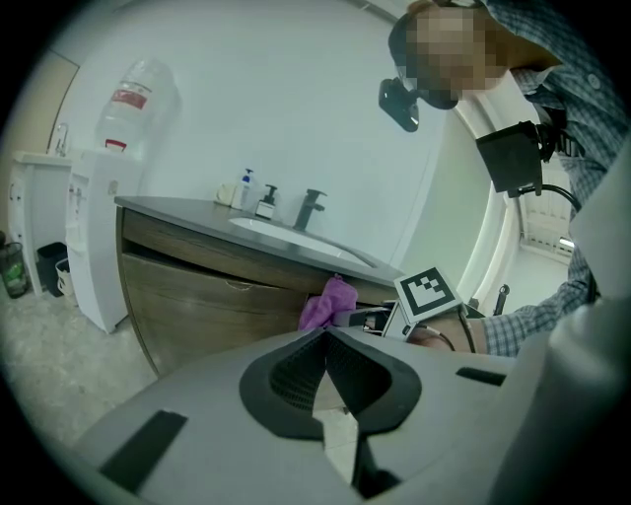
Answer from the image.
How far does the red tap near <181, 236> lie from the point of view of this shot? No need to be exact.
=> red tap not visible
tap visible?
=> yes
